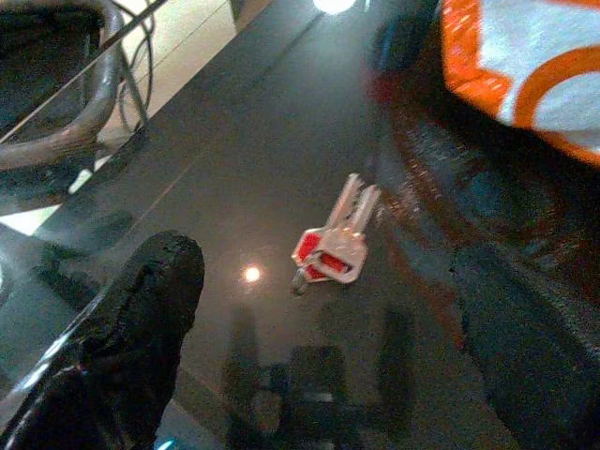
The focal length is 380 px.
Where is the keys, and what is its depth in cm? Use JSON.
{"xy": [330, 246], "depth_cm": 15.2}
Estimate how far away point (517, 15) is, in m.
0.136
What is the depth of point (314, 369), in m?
0.154
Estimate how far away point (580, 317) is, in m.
0.066
